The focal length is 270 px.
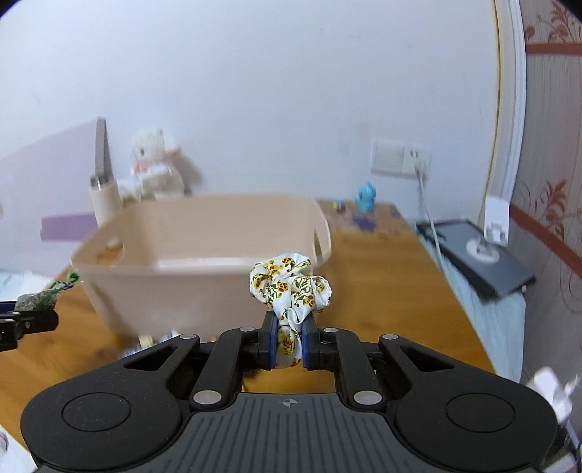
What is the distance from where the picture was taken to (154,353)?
0.08 metres

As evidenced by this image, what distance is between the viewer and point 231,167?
696 millimetres

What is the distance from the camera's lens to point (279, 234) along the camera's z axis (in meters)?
0.42

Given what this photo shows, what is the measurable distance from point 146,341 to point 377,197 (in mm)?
661

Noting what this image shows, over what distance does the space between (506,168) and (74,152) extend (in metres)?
1.33

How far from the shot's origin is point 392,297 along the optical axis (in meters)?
0.38

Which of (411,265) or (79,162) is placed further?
(79,162)

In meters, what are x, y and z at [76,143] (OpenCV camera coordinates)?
(-0.669, -0.348, 0.587)

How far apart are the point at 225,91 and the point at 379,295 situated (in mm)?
598

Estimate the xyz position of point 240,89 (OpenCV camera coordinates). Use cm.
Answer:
(-13.0, -41.8, 58.4)

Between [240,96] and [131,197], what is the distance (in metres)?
0.36

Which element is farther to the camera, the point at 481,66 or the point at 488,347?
the point at 481,66

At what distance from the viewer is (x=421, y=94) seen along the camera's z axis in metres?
0.56

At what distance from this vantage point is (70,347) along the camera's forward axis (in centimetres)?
26.1

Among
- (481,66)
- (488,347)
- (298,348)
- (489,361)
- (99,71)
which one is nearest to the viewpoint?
(298,348)

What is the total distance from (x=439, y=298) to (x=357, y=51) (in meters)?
0.59

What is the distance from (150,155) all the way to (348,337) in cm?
66.9

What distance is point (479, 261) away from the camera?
0.53m

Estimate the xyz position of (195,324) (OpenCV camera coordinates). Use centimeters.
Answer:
(-9.7, 6.9, 25.5)

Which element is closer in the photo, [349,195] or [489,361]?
[489,361]

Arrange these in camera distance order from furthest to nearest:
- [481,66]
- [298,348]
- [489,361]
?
[481,66]
[489,361]
[298,348]

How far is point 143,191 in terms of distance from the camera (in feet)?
1.85

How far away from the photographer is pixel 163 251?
0.42 meters
